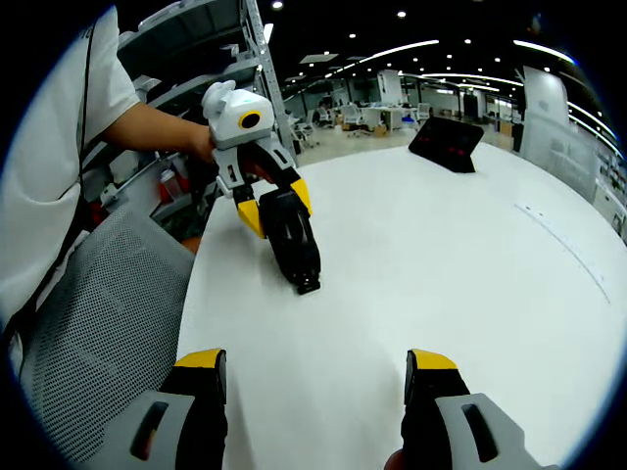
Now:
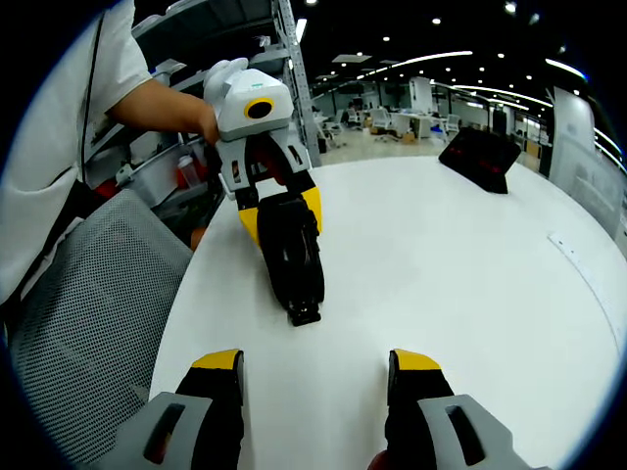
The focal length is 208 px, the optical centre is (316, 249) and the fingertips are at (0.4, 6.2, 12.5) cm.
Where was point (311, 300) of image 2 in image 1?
[311, 272]
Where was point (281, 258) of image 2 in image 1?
[285, 235]
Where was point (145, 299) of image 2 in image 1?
[155, 303]
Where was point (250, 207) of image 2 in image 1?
[247, 200]
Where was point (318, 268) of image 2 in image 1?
[314, 246]
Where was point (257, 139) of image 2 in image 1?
[245, 148]
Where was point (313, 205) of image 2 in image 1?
[301, 194]
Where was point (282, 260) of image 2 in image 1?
[286, 239]
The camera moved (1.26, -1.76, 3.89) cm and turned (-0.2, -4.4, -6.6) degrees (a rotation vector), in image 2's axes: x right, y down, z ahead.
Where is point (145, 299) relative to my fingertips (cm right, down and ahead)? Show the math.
Match in image 1: (155, 303)
Lens distortion: too large to triangulate
Estimated depth ≈ 19.8 cm
Right of the camera ≈ -22.4 cm
Down from the camera ≈ 6.6 cm
Offset = (right, down, depth) - fingertips = (-22.4, 6.6, 19.8) - (0.4, 6.2, 12.5) = (-22.8, 0.4, 7.3) cm
Is that point where the fingertips would close? no
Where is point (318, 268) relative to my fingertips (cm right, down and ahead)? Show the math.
Match in image 1: (314, 246)
Lens distortion: small
With the camera's turn undone = (314, 246) rotated by (0.2, 4.4, 6.6) degrees = (330, 246)
Shift in y = 246 - 268 = -22 px
Pixels from centre = 246 - 249 = -3 px
Depth = (focal length · move down - pixels from centre · move ahead) / shift = (208 · (-1.76) - (-3) · 3.89) / (-22) = (-366.08 - (-11.67)) / (-22) = -354.41 / (-22) = 16.1 cm
Right of the camera = (x - centre x) · depth / focal length = (318 - 316) · 16.1 / 208 = 0.2 cm
Down from the camera = (y - centre y) · depth / focal length = (268 - 249) · 16.1 / 208 = 1.5 cm
Offset = (right, down, depth) - fingertips = (0.2, 1.5, 16.1) - (0.4, 6.2, 12.5) = (-0.2, -4.7, 3.6) cm
Is that point where the fingertips would close? no
